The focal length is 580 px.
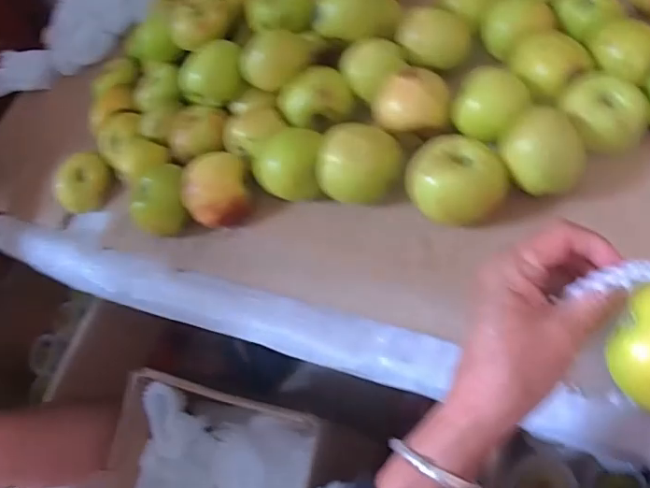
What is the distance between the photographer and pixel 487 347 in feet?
0.845

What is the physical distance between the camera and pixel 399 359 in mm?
398

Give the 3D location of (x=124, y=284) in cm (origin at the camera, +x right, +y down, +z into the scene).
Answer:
(-19.8, 2.7, 53.6)

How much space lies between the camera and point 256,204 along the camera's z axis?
0.491 meters

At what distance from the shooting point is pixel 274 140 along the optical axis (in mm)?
477

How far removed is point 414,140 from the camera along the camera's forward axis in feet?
1.471

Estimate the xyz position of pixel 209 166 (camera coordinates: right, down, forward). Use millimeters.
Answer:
(-100, -68, 480)

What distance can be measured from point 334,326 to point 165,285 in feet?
0.591

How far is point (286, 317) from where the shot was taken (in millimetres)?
456

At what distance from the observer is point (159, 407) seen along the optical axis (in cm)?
66.7

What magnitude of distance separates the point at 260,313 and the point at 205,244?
8.9 centimetres

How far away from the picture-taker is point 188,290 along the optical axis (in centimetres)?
50.5

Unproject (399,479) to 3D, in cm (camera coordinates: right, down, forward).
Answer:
(3.3, 11.3, 26.1)

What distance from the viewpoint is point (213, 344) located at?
91.2 cm
